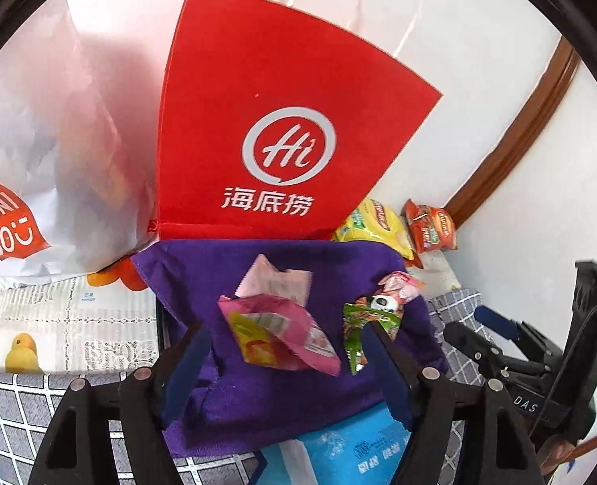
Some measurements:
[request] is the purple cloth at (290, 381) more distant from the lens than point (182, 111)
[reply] yep
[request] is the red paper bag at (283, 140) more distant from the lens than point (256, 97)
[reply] yep
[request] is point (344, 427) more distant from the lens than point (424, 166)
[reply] nope
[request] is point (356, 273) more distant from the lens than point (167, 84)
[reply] yep
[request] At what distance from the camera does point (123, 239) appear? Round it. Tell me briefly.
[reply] Depth: 0.21 m.
